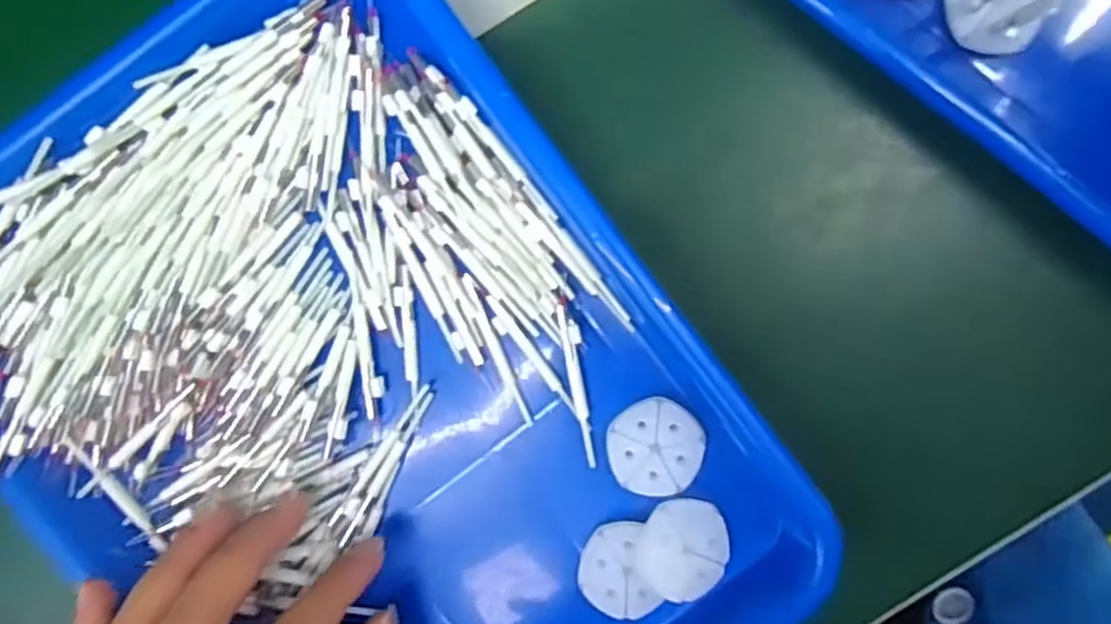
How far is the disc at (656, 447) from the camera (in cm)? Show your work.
Endpoints: (656, 396), (656, 498)
True size ≈ 4.2 cm
Apparent size = 498 - 396 = 102 px
Focal length ≈ 750 px
Distance = focal length * true size / apparent size = 750 * 4.2 / 102 = 30.9 cm
